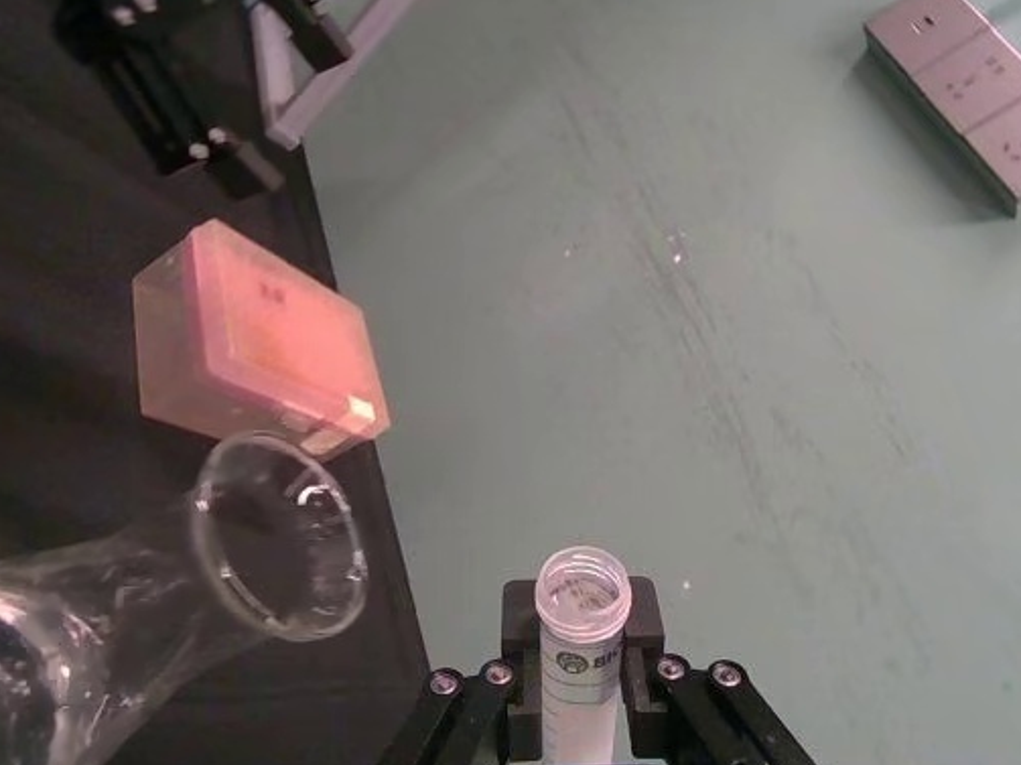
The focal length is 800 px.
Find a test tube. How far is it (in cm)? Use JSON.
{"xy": [583, 591], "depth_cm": 15.0}
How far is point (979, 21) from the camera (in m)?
0.747
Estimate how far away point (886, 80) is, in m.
0.803
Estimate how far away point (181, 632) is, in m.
0.154
